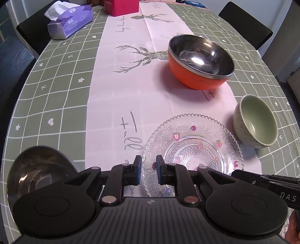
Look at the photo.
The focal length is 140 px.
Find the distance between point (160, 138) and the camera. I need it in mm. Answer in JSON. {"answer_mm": 171}
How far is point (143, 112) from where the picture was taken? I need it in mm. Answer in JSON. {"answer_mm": 229}
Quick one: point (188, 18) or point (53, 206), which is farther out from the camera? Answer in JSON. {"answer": "point (188, 18)"}
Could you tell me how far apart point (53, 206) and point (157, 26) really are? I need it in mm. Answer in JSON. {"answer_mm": 497}
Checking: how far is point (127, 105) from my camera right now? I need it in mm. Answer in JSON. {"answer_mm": 234}
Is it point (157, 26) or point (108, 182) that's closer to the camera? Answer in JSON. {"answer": "point (108, 182)"}
